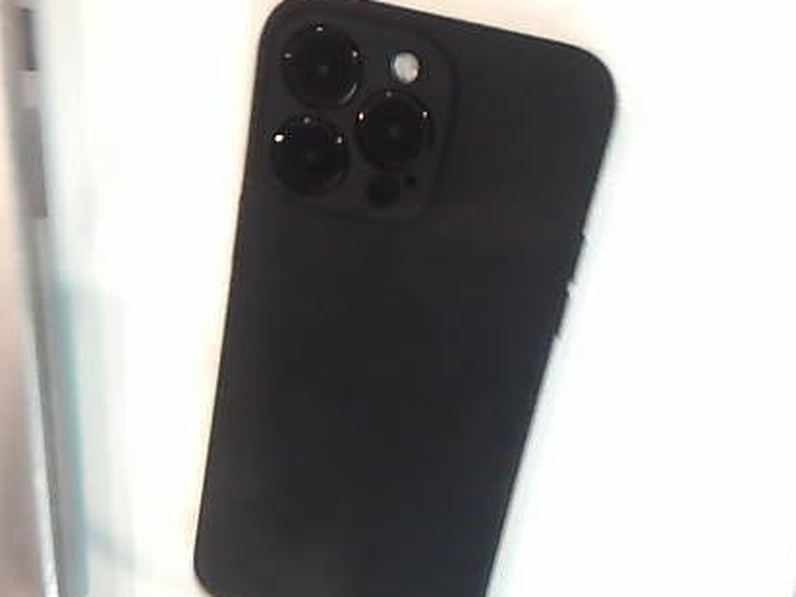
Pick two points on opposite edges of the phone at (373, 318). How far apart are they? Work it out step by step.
Real span ≈ 7.7 cm
Edge pixels: (230, 285), (546, 359)
Span in pixels = √((546 − 230)² + (359 − 285)²) = 325 px
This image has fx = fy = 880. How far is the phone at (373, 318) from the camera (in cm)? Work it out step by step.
Distance = focal length × real span ÷ span in pixels = 880 × 7.7 ÷ 325 = 20.8 cm
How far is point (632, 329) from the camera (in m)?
0.21
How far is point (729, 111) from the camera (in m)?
0.19
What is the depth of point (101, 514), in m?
0.25
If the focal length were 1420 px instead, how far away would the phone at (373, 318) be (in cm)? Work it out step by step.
Distance = focal length × real span ÷ span in pixels = 1420 × 7.7 ÷ 325 = 33.6 cm
